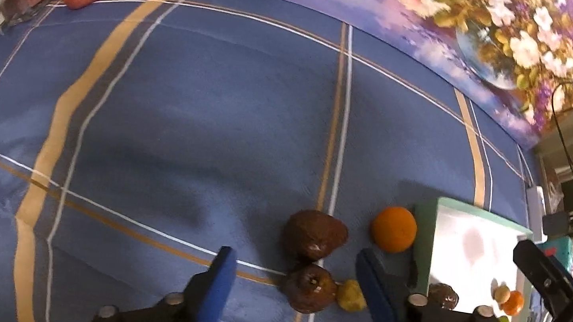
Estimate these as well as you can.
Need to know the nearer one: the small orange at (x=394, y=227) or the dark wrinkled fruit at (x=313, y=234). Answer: the dark wrinkled fruit
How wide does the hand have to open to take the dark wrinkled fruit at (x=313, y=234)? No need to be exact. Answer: approximately 4 centimetres
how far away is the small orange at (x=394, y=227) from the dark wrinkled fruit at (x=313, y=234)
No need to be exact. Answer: approximately 7 centimetres
